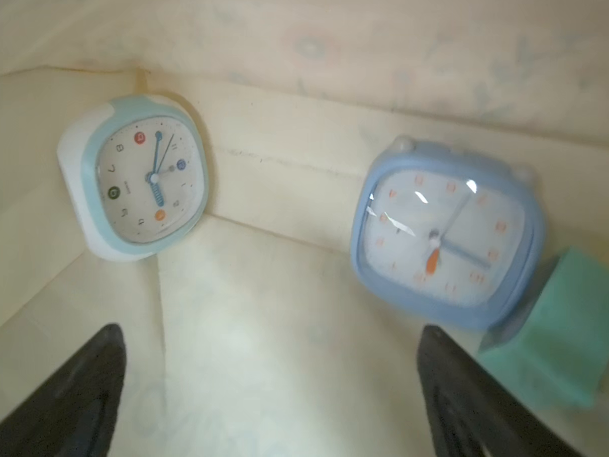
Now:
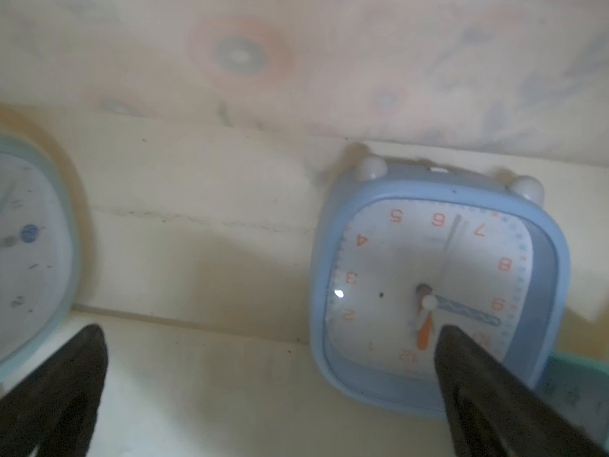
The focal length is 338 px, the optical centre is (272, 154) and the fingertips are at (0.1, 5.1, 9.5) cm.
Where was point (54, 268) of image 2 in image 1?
[194, 187]
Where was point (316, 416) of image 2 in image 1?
[352, 304]
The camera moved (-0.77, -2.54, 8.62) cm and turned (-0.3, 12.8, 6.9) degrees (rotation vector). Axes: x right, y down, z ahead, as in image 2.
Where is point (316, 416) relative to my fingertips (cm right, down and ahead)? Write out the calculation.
Same point in image 1: (352, 304)
Lens distortion: small
Corrected for the turn = (352, 304) rotated by (0.3, -12.8, -6.9) degrees = (292, 291)
Parallax in y = 291 - 416 = -125 px
Pixels from centre = 291 - 154 = 137 px
Depth = (focal length * move down - pixels from centre * move ahead) / parallax = (338 * (-2.54) - 137 * 8.62) / (-125) = (-858.52 - 1180.94) / (-125) = -2039.46 / (-125) = 16.3 cm
Right of the camera: about 2.2 cm
Down from the camera: about 11.8 cm
Offset = (right, down, depth) - fingertips = (2.2, 11.8, 16.3) - (0.1, 5.1, 9.5) = (2.1, 6.7, 6.8) cm
Between the fingers? no
